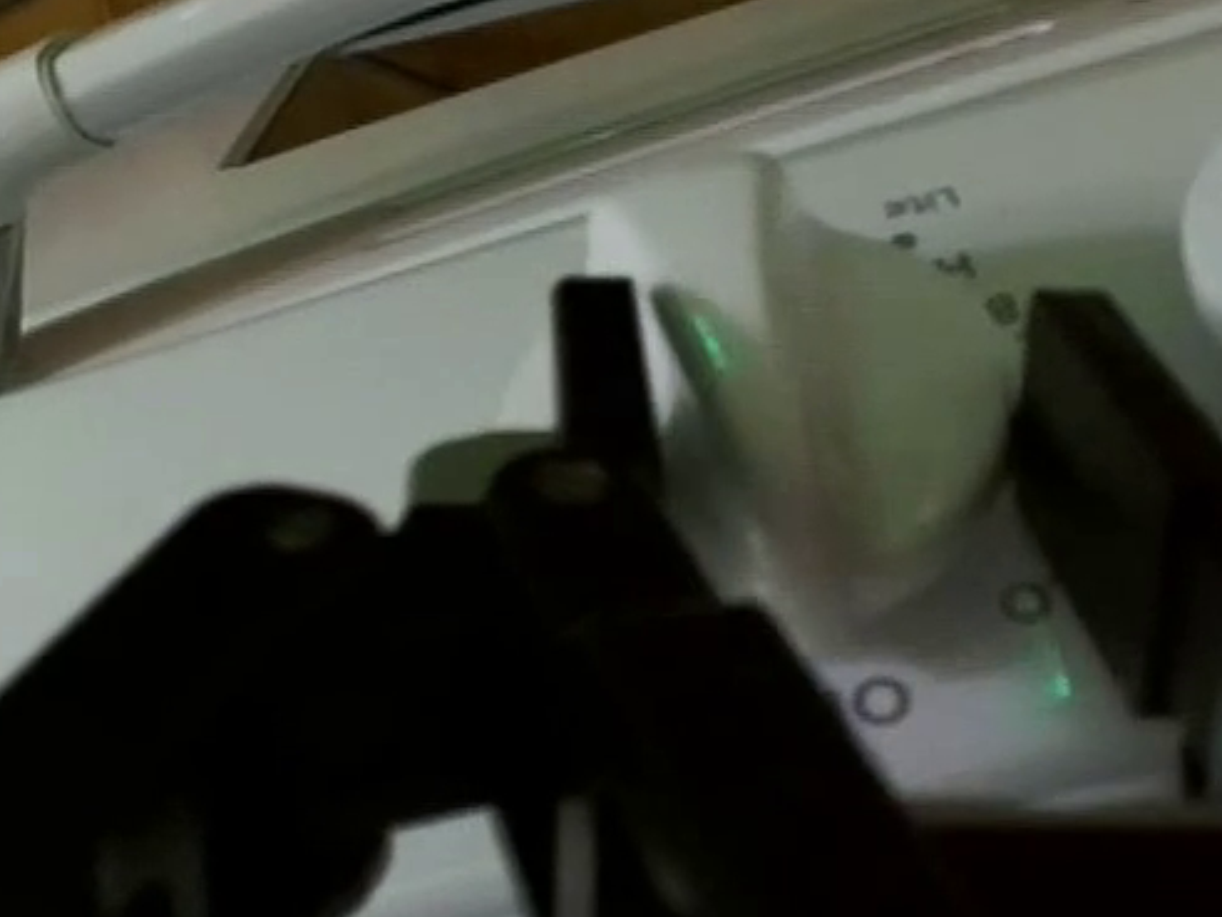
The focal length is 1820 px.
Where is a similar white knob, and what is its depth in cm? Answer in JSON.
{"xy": [838, 369], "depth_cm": 17.1}
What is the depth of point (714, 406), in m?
0.162
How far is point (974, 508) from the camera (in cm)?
16.9
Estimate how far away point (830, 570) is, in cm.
15.9
